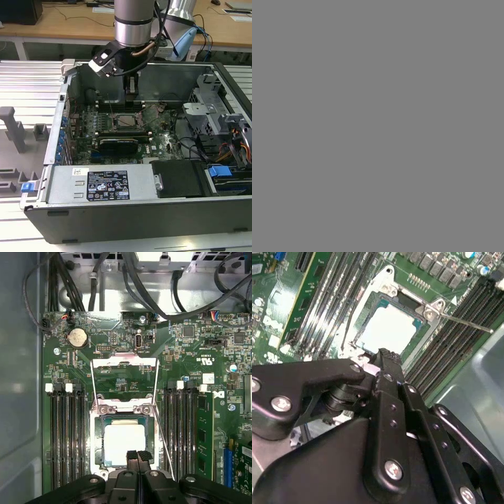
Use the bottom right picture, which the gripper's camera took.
estimated depth of the surface at (x=405, y=463): 6.8 cm
closer one (the surface at (x=424, y=431), the cpu @ (x=389, y=326)): the surface at (x=424, y=431)
the surface at (x=493, y=469) depth (from camera): 9.2 cm
